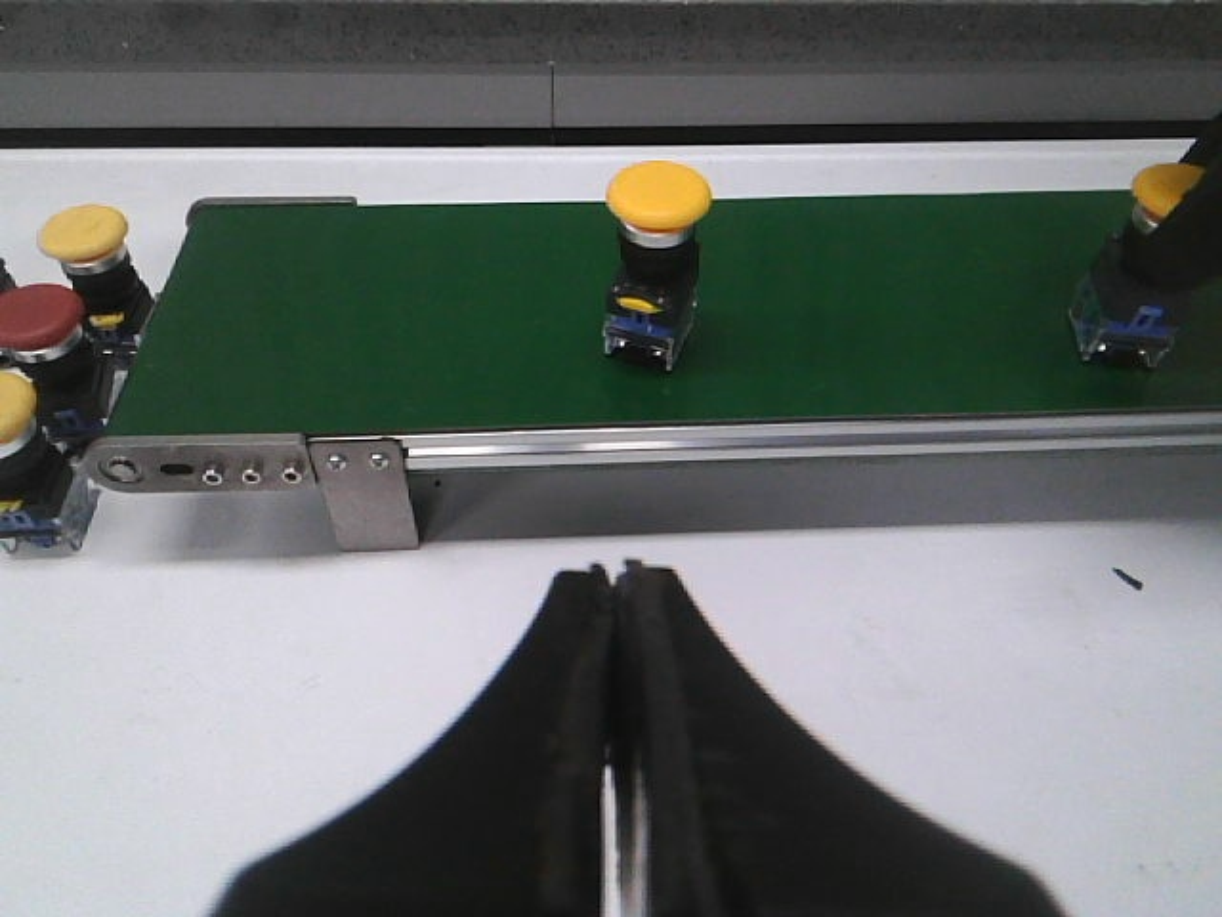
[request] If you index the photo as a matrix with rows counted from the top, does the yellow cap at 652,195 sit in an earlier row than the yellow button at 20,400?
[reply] yes
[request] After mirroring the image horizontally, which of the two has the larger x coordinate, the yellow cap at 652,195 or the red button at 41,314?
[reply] the red button
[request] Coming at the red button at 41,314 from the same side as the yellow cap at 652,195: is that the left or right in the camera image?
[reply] right
